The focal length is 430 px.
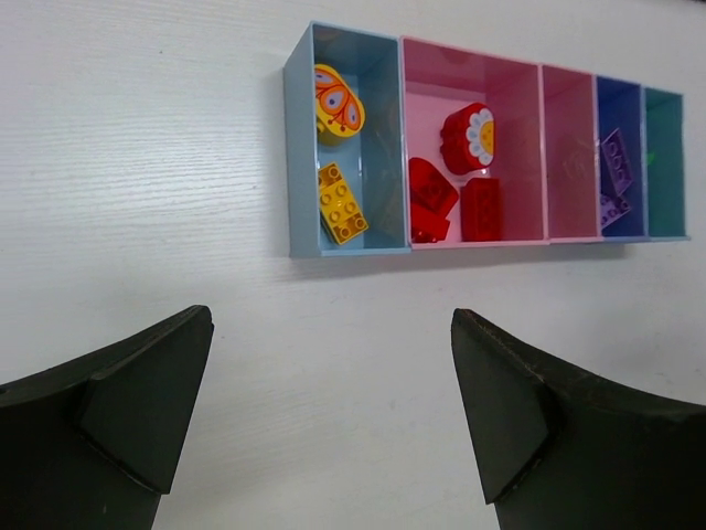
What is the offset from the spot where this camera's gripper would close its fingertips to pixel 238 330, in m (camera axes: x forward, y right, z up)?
(0.205, -0.081, -0.033)

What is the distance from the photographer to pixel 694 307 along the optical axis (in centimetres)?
61.4

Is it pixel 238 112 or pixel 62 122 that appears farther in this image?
pixel 238 112

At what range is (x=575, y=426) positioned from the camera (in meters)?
0.068

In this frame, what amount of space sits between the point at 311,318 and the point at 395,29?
0.288 m

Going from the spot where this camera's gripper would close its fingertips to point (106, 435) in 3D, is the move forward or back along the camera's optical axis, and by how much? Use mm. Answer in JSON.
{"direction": "back", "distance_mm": 61}

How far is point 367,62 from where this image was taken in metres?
0.363

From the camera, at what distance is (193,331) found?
0.446 feet

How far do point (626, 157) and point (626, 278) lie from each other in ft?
0.550

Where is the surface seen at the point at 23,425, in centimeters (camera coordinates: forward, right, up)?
(6.6, -4.9, -2.4)

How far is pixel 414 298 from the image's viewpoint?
422 millimetres

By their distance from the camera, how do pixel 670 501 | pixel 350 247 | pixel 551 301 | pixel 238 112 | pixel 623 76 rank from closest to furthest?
pixel 670 501
pixel 238 112
pixel 350 247
pixel 551 301
pixel 623 76

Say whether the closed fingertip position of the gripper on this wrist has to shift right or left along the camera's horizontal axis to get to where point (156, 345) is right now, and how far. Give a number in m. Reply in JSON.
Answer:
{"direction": "left", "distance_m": 0.043}

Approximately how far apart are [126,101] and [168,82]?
0.114 ft

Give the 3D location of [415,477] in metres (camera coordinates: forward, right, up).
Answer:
(0.421, 0.069, -0.203)

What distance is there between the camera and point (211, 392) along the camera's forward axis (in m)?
0.345

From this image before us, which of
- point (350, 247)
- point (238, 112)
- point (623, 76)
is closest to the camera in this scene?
point (238, 112)

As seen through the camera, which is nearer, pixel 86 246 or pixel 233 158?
pixel 86 246

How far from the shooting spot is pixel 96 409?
0.084 metres

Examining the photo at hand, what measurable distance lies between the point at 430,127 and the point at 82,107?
0.299 meters

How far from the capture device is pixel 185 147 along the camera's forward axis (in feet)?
1.109

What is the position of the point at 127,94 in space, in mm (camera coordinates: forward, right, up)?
(321, -163, 131)

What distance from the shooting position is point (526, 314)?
48.2 centimetres

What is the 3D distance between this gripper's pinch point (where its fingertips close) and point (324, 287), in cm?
23.6

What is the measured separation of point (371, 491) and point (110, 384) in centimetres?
36.9

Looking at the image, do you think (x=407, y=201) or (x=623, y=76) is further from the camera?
(x=623, y=76)

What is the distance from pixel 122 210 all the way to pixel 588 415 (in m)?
0.332
